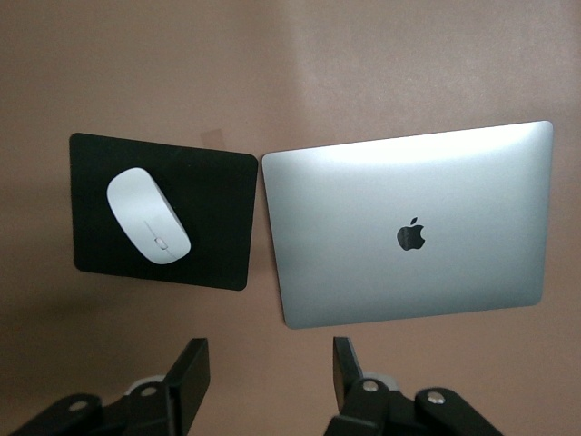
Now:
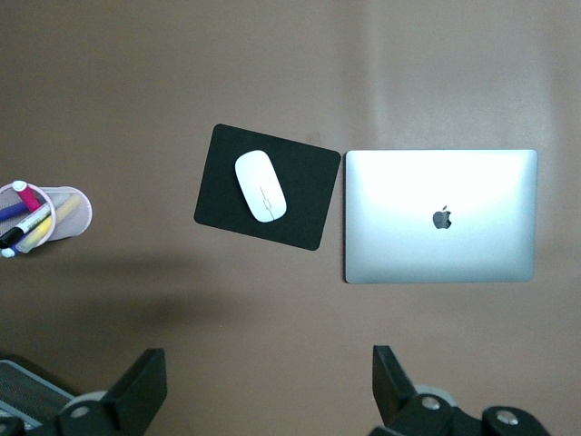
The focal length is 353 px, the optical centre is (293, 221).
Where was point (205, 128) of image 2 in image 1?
[58, 141]
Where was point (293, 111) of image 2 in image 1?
[177, 101]
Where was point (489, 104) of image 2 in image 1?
[478, 55]
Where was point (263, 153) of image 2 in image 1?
[143, 171]
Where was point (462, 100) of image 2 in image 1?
[434, 52]
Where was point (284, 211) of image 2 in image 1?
[188, 247]
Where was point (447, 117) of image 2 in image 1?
[411, 83]
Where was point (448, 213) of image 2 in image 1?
[420, 227]
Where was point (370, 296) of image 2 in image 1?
[322, 340]
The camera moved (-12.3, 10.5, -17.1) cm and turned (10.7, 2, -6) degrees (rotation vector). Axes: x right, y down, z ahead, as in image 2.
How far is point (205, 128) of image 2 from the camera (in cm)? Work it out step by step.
In image 1: (58, 141)
Lens distortion: small
Without the rotation = (58, 141) rotated by (-10.7, -2, 6) degrees = (54, 183)
Disparity in x = 54 − 205 = -151 px
Pixels from centre = 54 − 293 = -239 px
Depth = (focal length × move right − pixels from centre × move ahead) ÷ disparity = (353 × (-12.3) − (-239) × (-17.1)) ÷ (-151) = (-4341.9 − 4086.9) ÷ (-151) = -8428.8 ÷ (-151) = 55.8 cm
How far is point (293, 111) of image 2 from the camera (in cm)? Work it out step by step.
In image 1: (177, 101)
Lens distortion: small
Without the rotation = (177, 101) rotated by (-10.7, -2, 6) degrees = (178, 158)
Disparity in x = 178 − 293 = -115 px
Pixels from centre = 178 − 293 = -115 px
Depth = (focal length × move right − pixels from centre × move ahead) ÷ disparity = (353 × (-12.3) − (-115) × (-17.1)) ÷ (-115) = (-4341.9 − 1966.5) ÷ (-115) = -6308.4 ÷ (-115) = 54.9 cm
